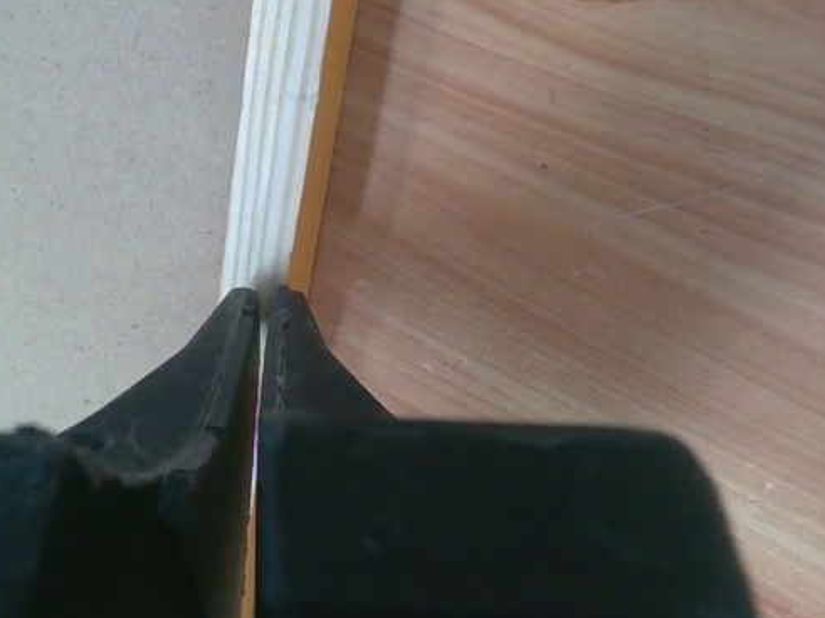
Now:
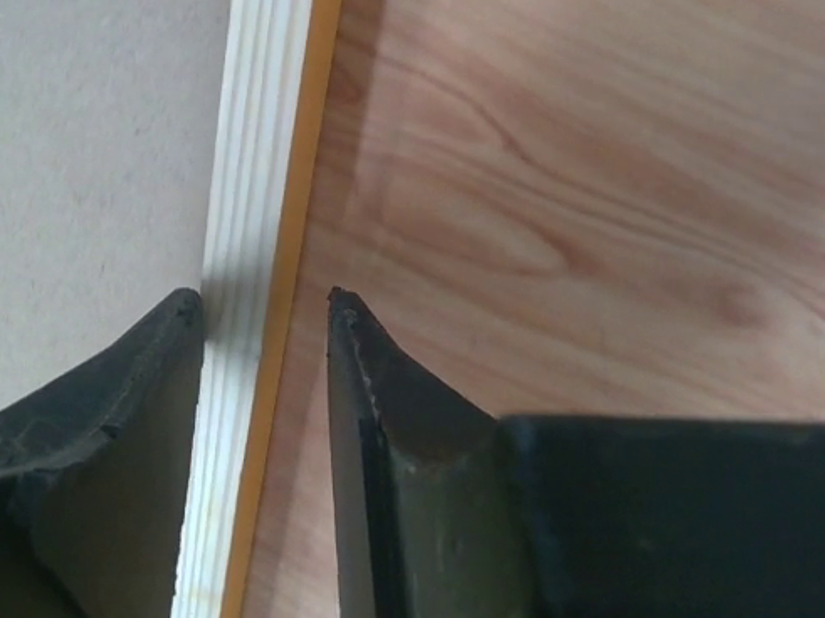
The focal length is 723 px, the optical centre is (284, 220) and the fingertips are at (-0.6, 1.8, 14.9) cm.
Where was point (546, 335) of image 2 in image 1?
[638, 75]
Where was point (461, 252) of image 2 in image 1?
out of view
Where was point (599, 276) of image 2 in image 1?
out of view
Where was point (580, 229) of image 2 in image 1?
out of view
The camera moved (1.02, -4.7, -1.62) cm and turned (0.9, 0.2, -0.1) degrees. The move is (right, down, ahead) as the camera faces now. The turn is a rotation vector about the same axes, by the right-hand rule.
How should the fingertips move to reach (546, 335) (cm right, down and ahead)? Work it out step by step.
In image 1: (638, 75)
Lens distortion: small
With the camera's turn undone = (638, 75) rotated by (-0.9, -0.2, 0.1) degrees = (634, 88)
Parallax in y = 88 − 335 = -247 px
Pixels from centre = 88 − 220 = -132 px
Depth = (focal length × move down − pixels from centre × move ahead) / parallax = (723 × (-4.7) − (-132) × (-1.62)) / (-247) = (-3398.1 − 213.84) / (-247) = -3611.94 / (-247) = 14.6 cm
Right of the camera = (x − centre x) × depth / focal length = (546 − 284) × 14.6 / 723 = 5.3 cm
Down from the camera = (y − centre y) × depth / focal length = (335 − 220) × 14.6 / 723 = 2.3 cm
From the fingertips = (right, down, depth) − fingertips = (5.3, 2.3, 14.6) − (-0.6, 1.8, 14.9) = (5.9, 0.5, -0.3) cm
Between the fingers? no
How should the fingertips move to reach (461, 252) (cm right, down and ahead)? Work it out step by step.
In image 1: out of view, so can't triangulate
Depth ≈ 14.6 cm
Right of the camera = (x − centre x) × depth / focal length = (461 − 284) × 14.6 / 723 = 3.6 cm
Down from the camera = (y − centre y) × depth / focal length = (252 − 220) × 14.6 / 723 = 0.6 cm
From the fingertips = (right, down, depth) − fingertips = (3.6, 0.6, 14.6) − (-0.6, 1.8, 14.9) = (4.2, -1.2, -0.3) cm
Between the fingers? maybe
